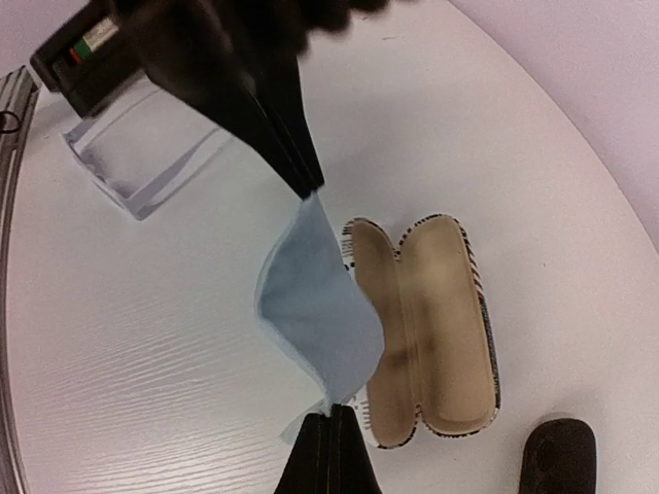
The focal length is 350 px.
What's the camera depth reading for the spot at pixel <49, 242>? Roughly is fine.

28 centimeters.

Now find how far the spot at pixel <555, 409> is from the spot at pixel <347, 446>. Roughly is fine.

26 centimeters.

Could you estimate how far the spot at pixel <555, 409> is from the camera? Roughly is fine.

23 centimeters.

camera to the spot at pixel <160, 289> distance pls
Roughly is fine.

27 centimeters.

